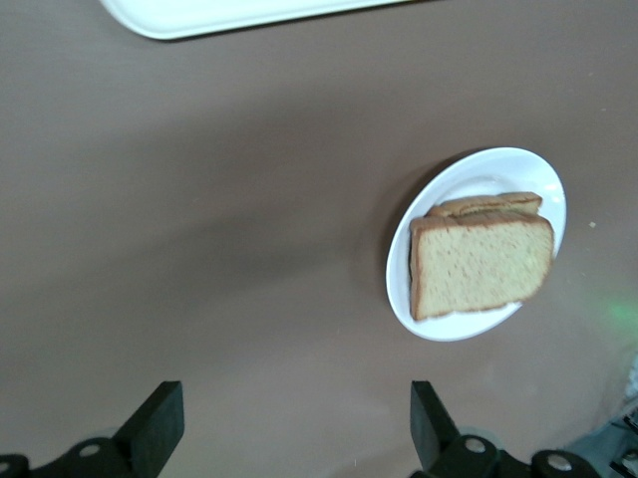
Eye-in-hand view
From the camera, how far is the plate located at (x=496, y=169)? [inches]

Looks like 15.2 inches.

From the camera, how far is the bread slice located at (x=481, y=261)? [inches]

Looks like 14.6 inches.

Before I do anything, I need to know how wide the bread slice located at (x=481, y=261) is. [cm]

14.2 centimetres

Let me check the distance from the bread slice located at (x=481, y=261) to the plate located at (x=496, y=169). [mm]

Around 94 millimetres.

